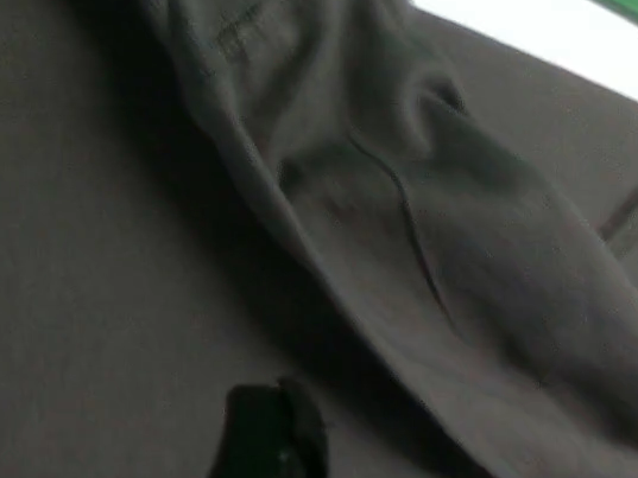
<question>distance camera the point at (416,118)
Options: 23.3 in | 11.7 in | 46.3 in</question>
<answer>11.7 in</answer>
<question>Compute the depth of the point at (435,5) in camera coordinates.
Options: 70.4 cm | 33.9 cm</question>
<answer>33.9 cm</answer>
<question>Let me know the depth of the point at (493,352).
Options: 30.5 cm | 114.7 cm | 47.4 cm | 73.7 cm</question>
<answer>30.5 cm</answer>
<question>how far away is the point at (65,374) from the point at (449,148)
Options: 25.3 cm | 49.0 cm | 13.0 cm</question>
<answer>13.0 cm</answer>
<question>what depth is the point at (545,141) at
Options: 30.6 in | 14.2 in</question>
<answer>14.2 in</answer>
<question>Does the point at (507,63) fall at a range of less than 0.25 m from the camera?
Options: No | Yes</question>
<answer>No</answer>
